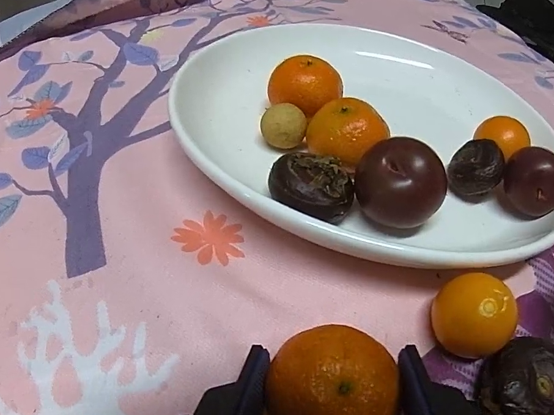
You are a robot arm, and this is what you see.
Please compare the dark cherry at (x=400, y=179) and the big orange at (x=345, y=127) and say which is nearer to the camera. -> dark cherry
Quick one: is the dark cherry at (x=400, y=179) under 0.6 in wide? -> No
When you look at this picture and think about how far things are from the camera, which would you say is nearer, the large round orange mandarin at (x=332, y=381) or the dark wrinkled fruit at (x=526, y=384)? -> large round orange mandarin
